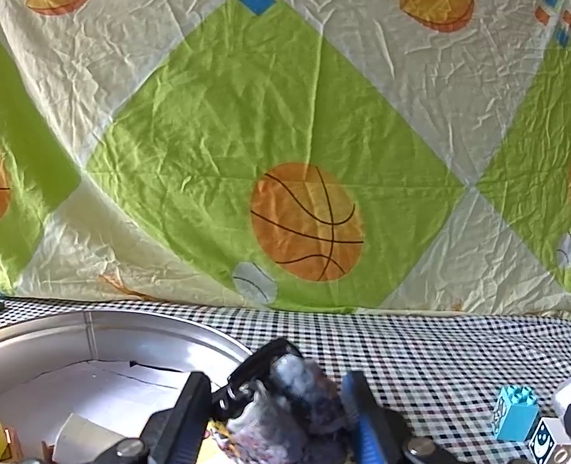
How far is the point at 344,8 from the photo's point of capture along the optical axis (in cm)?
42.1

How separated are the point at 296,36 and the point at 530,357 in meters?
0.538

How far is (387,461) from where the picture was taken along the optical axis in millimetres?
62

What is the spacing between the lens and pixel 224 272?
488 millimetres

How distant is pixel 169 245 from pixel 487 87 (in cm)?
53.6

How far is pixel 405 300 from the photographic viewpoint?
20.17 inches

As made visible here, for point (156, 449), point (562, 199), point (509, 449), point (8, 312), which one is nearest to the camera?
point (156, 449)

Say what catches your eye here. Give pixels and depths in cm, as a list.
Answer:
- cyan brick [515,411]: 22.1 cm
- white printed cube [549,445]: 18.0 cm
- basketball-print sheet [286,128]: 44.0 cm

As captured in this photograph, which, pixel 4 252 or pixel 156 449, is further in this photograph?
pixel 4 252

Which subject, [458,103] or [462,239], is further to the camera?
[462,239]

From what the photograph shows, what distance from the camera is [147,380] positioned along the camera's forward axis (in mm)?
277

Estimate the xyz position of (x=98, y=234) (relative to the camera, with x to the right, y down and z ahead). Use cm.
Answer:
(-26.8, -0.4, 45.7)

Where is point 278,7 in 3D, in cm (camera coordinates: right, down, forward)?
(-0.8, -31.2, 41.3)

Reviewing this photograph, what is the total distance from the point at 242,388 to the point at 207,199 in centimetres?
38.7

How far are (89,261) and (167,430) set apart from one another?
1.532 feet

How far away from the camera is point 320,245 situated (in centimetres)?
47.4

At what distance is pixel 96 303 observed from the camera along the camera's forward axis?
0.469 metres

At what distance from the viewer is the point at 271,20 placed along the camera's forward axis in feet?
1.363
